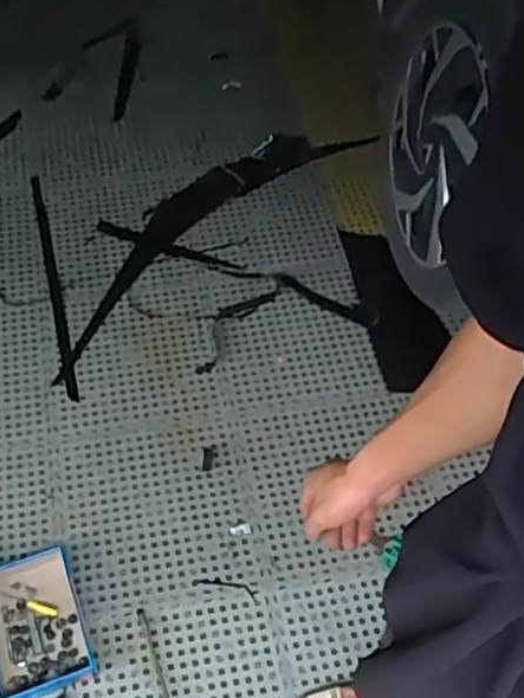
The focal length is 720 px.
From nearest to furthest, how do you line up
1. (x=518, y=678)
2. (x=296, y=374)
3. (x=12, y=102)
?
(x=518, y=678)
(x=296, y=374)
(x=12, y=102)

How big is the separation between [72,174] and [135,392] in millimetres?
723

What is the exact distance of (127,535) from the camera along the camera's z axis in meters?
1.40

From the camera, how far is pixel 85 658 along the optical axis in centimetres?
124.3

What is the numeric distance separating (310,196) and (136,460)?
891 mm

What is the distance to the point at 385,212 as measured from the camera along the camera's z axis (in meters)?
1.93

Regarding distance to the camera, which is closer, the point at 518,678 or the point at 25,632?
the point at 518,678

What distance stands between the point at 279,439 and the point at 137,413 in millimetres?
317

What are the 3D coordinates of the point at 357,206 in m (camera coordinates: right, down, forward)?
(0.248, -0.373, 1.960)

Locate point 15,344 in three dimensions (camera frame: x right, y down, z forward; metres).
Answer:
(-0.579, -0.009, 1.649)

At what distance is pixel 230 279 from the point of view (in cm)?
179.3

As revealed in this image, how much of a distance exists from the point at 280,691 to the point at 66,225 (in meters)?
1.24

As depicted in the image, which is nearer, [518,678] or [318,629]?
[518,678]

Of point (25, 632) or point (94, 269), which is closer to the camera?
point (25, 632)

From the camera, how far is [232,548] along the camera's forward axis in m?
1.41

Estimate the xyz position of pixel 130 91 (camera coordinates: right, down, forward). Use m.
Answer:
(-0.389, -0.748, 2.136)

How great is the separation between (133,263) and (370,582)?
3.117ft

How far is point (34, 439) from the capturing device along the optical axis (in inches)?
59.06

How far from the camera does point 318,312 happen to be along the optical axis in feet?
5.77

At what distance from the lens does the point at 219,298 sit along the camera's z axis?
175.7 cm

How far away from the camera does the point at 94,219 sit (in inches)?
73.56

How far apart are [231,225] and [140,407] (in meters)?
0.58

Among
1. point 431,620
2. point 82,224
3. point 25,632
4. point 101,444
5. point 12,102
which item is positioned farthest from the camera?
point 12,102
